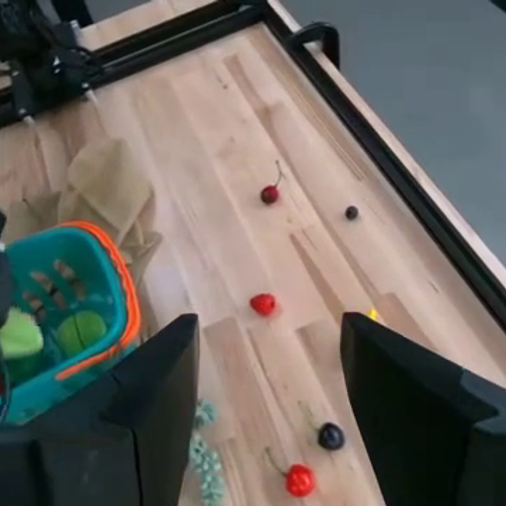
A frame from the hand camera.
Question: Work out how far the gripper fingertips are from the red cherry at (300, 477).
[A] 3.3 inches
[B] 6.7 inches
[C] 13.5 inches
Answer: C

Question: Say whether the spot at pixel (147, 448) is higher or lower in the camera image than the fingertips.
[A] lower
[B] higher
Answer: A

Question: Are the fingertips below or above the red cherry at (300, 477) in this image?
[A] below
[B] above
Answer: B

